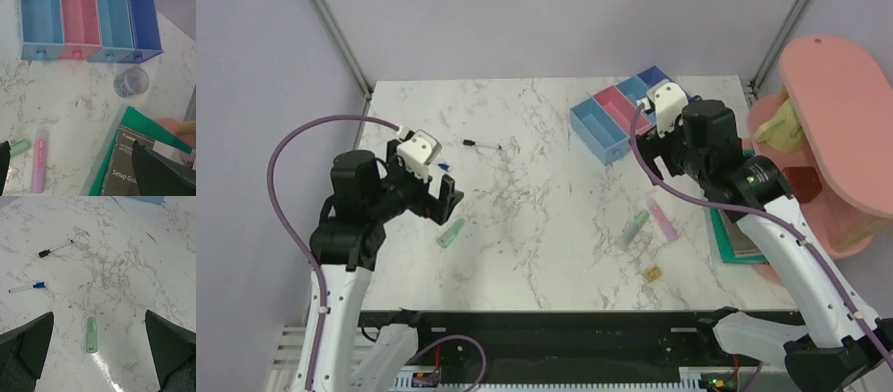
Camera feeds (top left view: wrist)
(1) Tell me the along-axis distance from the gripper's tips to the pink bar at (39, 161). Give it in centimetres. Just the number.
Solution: 11.9
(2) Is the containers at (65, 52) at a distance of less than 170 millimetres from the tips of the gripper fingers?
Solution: No
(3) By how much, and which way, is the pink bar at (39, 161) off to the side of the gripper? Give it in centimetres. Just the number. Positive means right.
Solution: -6.0
